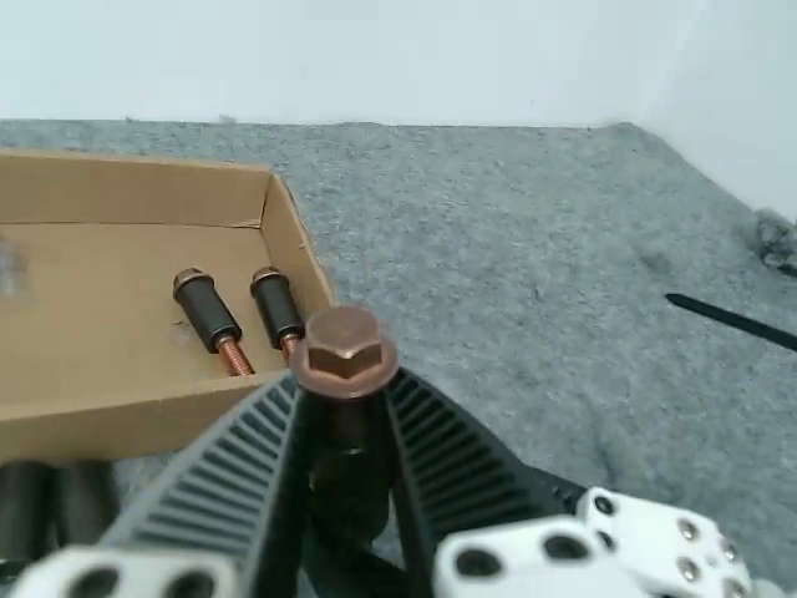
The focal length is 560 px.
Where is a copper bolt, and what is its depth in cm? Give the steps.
Location: (341, 351)
Endpoints: (300, 385), (380, 328)
Size in pixels = √((380 − 300)² + (385 − 328)²) = 98 px
True size ≈ 1.9 cm
Distance = focal length × true size / size in pixels = 560 × 1.9 / 98 = 10.9 cm
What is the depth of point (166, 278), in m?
0.314
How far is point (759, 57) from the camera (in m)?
0.576
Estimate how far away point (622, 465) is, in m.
0.309
